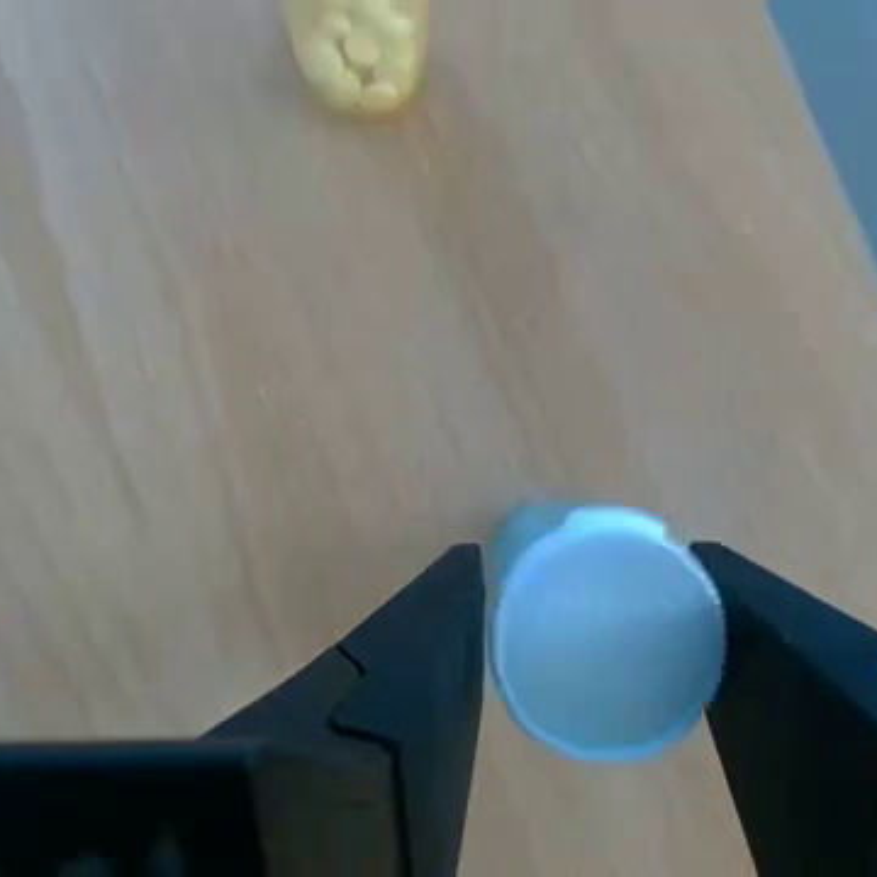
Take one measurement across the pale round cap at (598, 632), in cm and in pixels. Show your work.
Actual size: about 2.6 cm
Edges: (490, 632), (724, 632)
Apparent size = 724 - 490 = 234 px
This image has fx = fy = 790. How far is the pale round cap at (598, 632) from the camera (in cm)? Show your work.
Distance from the camera = focal length * actual size / apparent size = 790 * 2.6 / 234 = 8.8 cm
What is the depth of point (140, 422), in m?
0.135
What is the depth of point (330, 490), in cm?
14.1
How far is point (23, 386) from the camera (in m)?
0.132
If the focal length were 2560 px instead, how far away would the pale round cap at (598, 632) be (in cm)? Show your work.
Distance from the camera = focal length * actual size / apparent size = 2560 * 2.6 / 234 = 28.4 cm
